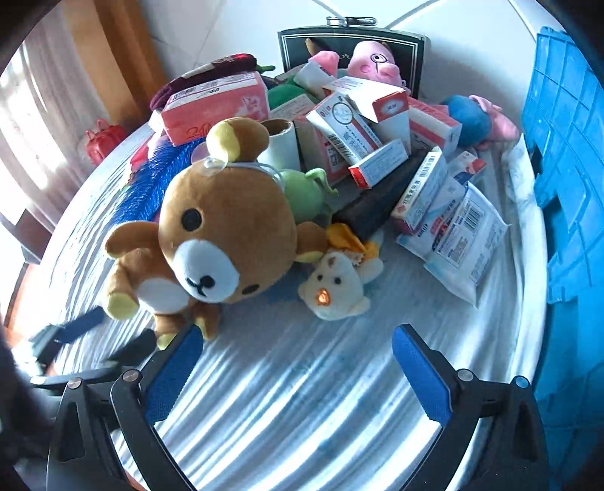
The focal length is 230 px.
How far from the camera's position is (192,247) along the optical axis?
4.94 inches

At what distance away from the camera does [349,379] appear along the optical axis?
0.566 ft

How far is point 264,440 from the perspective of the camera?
0.499 feet

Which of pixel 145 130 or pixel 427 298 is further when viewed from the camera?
pixel 145 130

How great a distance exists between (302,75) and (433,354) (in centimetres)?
34.9

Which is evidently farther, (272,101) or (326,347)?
(272,101)

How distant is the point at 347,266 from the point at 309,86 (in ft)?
0.85

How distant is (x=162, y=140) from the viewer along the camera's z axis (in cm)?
29.0

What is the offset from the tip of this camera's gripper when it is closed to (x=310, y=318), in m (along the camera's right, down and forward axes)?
(0.010, 0.017, 0.076)

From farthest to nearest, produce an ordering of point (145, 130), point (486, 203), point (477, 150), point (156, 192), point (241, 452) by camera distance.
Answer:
point (145, 130), point (477, 150), point (156, 192), point (486, 203), point (241, 452)

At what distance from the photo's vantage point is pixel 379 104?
0.18 meters

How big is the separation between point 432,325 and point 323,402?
118 millimetres

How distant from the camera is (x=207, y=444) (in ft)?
0.49

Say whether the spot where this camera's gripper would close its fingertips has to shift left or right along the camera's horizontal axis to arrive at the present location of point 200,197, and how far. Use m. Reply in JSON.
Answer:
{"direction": "left", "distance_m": 0.057}

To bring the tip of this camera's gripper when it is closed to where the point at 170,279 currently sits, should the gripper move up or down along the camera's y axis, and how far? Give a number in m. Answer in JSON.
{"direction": "up", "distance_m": 0.021}

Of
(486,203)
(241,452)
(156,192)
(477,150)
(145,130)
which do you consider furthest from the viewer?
(145,130)

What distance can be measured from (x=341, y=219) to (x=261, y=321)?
120 mm

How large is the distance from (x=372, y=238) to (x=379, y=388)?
14.1 cm

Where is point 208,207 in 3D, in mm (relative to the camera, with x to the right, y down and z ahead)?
(-51, -29, 123)

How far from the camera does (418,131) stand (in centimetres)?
23.1

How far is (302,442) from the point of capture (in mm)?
148

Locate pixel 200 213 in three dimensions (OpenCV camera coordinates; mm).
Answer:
(-56, -25, 123)

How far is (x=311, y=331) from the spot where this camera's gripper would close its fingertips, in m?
0.07

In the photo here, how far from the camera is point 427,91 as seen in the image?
40.8 centimetres

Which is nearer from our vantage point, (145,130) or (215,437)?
(215,437)

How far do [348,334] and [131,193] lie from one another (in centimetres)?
30.7

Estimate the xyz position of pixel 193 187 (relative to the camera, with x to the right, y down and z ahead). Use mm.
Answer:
(-61, -41, 122)
